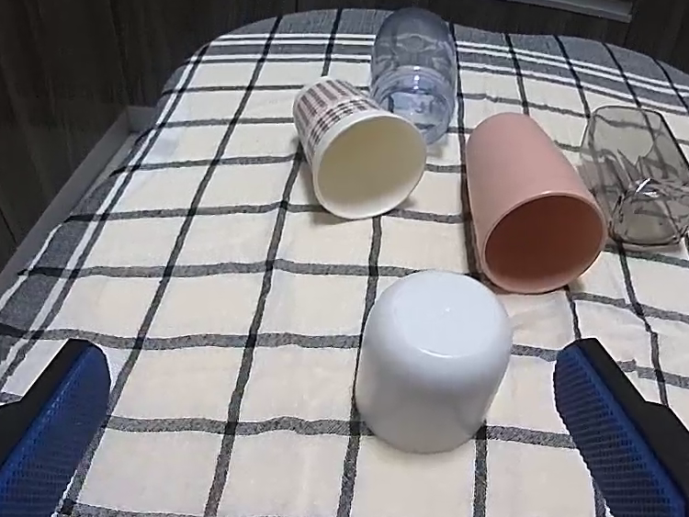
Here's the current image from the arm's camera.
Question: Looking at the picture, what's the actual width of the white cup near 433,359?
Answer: 2.4in

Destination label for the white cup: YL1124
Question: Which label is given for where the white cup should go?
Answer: Label YL1124

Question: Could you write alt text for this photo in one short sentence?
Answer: Several cups and a clear container rest on a checked cloth in front of a gripper.

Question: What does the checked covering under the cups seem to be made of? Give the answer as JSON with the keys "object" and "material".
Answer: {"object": "checked covering", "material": "fabric"}

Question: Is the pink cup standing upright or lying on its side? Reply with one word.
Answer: Lying

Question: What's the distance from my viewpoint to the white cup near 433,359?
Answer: 8.3in

